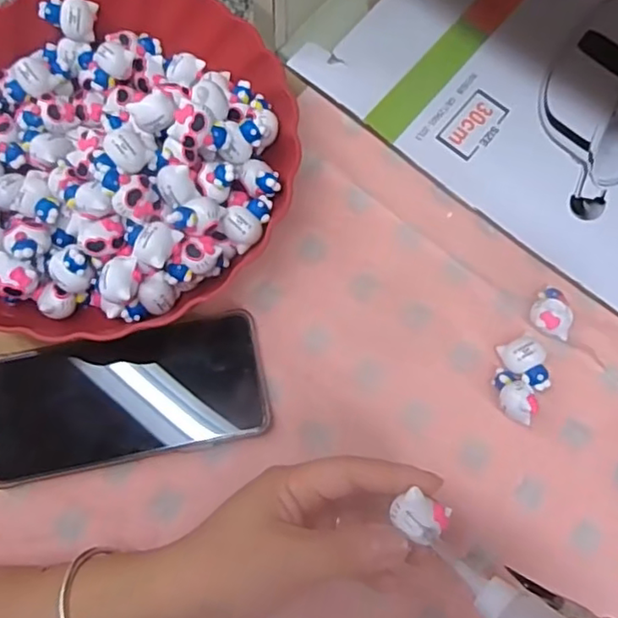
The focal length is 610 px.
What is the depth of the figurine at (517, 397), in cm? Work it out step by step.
Endpoints: (498, 369), (529, 426)
True size ~ 3.8 cm
Size in pixels = sqrt((529 - 498)**2 + (426 - 369)**2) = 65 px
Depth = focal length * true size / size in pixels = 610 * 3.8 / 65 = 35.7 cm
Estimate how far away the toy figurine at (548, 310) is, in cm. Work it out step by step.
Endpoints: (560, 291), (545, 335)
True size ~ 3.0 cm
Size in pixels = sqrt((560 - 545)**2 + (335 - 291)**2) = 46 px
Depth = focal length * true size / size in pixels = 610 * 3.0 / 46 = 39.8 cm
